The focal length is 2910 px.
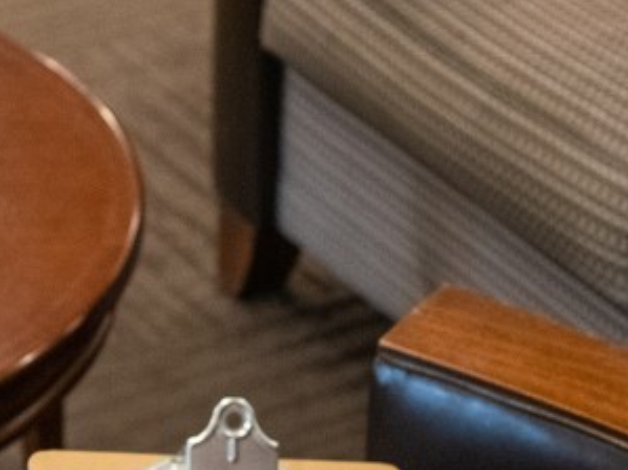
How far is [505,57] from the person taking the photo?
7.97 feet

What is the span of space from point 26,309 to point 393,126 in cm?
68

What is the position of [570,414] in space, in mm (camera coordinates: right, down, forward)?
(149, 105, 1701)

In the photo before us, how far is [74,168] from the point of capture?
213 centimetres

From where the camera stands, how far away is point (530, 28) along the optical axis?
2.45 m

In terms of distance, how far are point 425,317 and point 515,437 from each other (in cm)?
12

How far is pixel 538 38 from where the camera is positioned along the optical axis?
2431 millimetres

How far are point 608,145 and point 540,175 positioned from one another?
0.09 metres

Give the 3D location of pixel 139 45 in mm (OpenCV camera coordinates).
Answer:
(-202, -220, 3373)

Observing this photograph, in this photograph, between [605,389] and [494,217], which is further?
[494,217]

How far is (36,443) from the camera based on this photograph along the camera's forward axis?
87.1 inches

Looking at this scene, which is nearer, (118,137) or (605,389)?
(605,389)

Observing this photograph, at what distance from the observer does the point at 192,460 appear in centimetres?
154

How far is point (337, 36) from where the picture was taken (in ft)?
8.44

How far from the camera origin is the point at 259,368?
2792mm

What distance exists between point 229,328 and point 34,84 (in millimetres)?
655

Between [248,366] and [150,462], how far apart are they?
3.93 feet

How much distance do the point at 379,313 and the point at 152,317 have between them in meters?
0.23

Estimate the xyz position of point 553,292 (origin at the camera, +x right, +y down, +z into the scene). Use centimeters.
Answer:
(20, 5, 248)

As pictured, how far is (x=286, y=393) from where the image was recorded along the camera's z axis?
9.01ft
